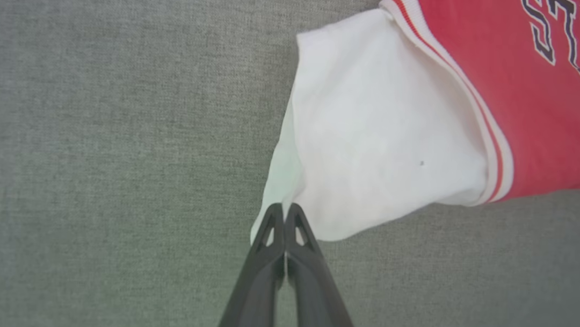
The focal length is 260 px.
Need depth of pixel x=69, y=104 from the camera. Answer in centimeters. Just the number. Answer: 11.1
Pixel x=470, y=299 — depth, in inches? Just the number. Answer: 5.6
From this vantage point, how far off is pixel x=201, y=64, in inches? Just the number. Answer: 4.7
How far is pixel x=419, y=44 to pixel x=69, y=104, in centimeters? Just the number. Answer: 16.3
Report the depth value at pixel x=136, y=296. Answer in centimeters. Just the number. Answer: 11.9
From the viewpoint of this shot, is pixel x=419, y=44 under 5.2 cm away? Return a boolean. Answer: false
